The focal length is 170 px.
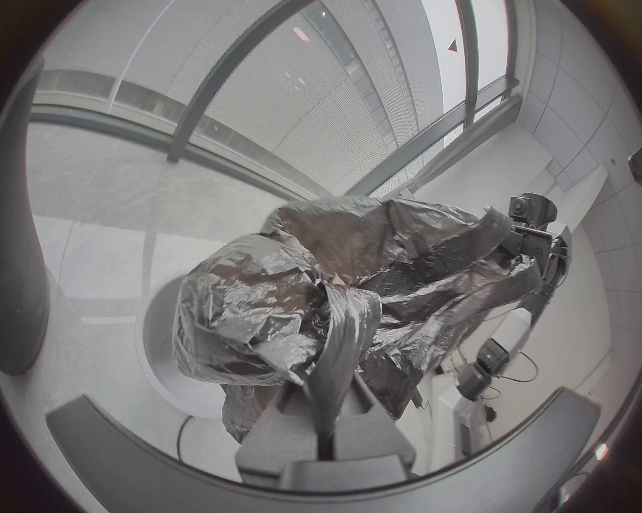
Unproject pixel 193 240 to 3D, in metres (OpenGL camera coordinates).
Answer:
(-0.416, 0.053, -0.483)

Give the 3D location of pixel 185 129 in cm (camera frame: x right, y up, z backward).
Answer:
(-53.7, 50.8, -47.4)

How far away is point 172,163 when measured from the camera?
0.530 m

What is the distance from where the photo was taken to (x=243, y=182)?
2.786 ft

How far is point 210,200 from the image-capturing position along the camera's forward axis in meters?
0.616

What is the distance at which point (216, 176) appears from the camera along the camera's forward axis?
0.704 m

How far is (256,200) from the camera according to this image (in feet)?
2.808

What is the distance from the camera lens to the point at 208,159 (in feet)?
2.165

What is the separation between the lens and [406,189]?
141.8cm

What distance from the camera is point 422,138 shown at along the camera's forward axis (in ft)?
3.855

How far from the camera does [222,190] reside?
2.282 ft
